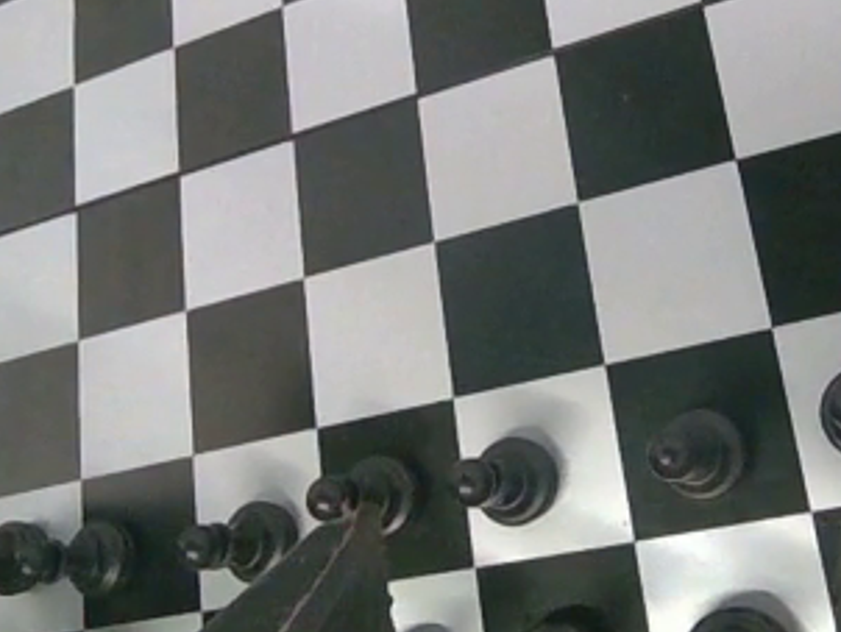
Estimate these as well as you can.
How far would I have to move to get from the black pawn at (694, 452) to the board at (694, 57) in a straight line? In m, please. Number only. 0.074
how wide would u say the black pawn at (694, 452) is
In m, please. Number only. 0.015
